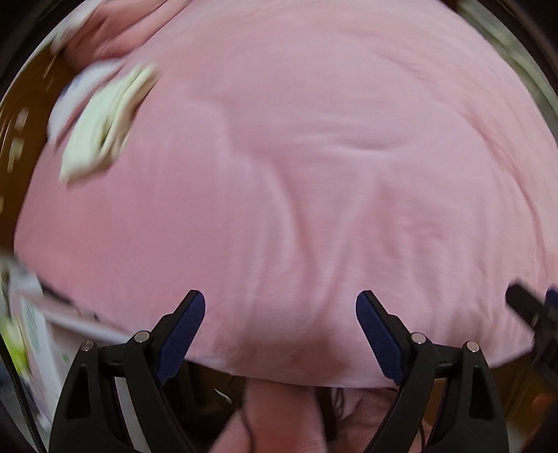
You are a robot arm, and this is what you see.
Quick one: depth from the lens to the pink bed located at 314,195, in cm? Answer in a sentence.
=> The camera sees the pink bed located at 314,195 at a depth of 20.8 centimeters.
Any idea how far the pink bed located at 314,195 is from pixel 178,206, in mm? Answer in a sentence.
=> The estimated distance from pixel 178,206 to the pink bed located at 314,195 is 157 millimeters.
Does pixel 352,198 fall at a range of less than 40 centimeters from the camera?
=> yes
